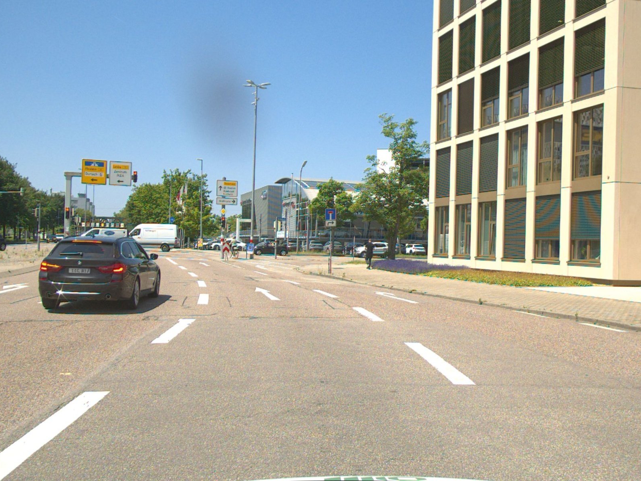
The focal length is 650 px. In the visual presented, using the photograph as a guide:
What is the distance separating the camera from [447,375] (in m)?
7.15

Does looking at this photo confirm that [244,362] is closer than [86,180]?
Yes

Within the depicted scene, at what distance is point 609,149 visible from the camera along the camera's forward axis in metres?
26.8

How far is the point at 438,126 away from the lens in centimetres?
4209

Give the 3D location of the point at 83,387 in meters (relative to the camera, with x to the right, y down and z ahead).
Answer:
(-2.34, 1.38, 6.48)

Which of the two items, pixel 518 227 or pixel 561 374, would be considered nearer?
pixel 561 374

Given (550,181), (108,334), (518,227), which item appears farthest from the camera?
(518,227)

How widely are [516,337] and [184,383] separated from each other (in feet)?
20.2

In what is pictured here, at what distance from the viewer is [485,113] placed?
37.0 meters

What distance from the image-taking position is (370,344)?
9312 millimetres

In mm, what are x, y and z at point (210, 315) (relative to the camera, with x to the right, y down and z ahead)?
(-2103, 1364, 12434)

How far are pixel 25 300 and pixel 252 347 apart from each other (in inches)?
324

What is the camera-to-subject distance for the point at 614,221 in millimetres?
26456

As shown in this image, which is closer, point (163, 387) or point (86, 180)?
point (163, 387)

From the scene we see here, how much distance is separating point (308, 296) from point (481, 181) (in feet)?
71.5

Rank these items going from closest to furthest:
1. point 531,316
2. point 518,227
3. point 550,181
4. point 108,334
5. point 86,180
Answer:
point 108,334 < point 531,316 < point 550,181 < point 518,227 < point 86,180

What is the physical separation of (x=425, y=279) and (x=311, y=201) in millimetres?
41402

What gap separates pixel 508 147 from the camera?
34.3m

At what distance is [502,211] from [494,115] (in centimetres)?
578

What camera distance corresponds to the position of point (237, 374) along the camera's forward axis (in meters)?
7.09

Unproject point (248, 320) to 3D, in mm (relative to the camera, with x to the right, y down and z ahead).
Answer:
(-1300, 1374, 11771)

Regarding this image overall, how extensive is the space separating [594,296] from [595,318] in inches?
275

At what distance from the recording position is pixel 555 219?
99.8ft
